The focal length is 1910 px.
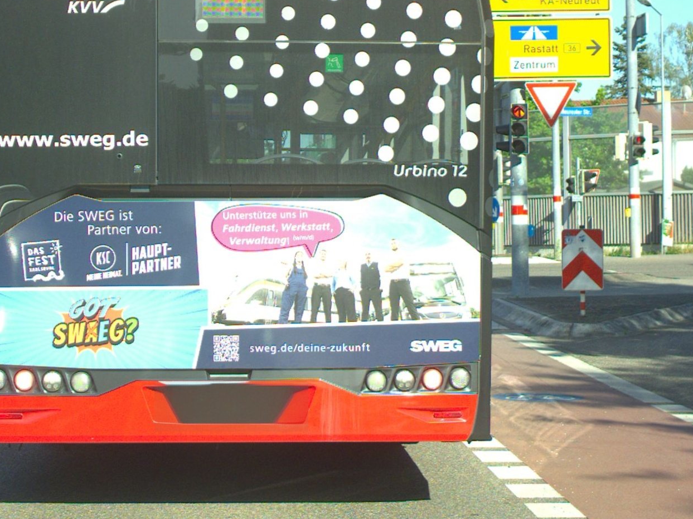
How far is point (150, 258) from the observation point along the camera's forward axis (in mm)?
9032

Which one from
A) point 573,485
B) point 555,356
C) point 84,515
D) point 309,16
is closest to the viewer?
point 309,16

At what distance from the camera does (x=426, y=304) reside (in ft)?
29.9

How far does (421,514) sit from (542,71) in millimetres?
21702

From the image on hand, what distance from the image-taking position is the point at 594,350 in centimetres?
2067

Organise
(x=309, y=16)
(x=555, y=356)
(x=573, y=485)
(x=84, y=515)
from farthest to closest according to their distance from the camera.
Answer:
1. (x=555, y=356)
2. (x=573, y=485)
3. (x=84, y=515)
4. (x=309, y=16)

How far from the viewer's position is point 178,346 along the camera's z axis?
9.04 meters

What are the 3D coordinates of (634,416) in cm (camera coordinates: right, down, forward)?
(214, 117, 1435)

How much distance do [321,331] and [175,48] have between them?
1.50 metres

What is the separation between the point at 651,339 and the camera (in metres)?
22.4

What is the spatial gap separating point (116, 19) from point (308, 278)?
1.52 meters

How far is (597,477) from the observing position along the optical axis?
11.0m

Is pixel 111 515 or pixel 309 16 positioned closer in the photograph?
pixel 309 16

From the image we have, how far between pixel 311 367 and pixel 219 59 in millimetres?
1513

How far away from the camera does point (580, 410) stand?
14.8 meters

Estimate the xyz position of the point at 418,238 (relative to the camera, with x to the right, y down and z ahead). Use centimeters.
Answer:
(34, -10, 907)

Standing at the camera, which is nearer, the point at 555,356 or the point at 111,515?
the point at 111,515

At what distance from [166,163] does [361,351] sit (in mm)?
1281

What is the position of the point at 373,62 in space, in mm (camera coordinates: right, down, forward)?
(128, -931, 9074)

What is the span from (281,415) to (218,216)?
39.3 inches

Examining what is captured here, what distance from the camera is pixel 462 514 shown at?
31.6ft

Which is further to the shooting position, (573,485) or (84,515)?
(573,485)

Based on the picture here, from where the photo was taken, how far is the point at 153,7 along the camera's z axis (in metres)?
8.96
